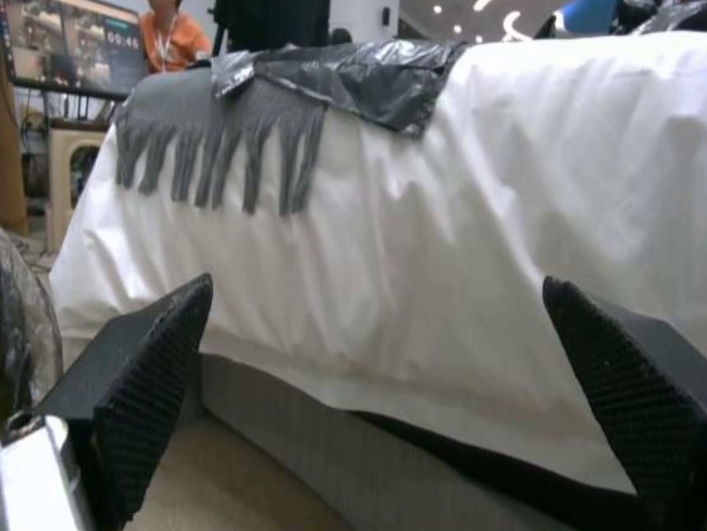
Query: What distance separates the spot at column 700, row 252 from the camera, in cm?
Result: Approximately 29.2 centimetres.
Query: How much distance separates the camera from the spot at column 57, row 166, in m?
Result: Close to 1.610 metres.
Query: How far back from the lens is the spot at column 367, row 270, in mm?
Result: The depth is 427 millimetres.
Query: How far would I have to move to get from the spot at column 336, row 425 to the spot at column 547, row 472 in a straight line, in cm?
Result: About 29.6 centimetres, straight-line.
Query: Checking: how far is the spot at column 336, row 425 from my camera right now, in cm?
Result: The camera is 59.9 centimetres from the spot at column 336, row 425.
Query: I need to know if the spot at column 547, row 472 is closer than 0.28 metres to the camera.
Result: no
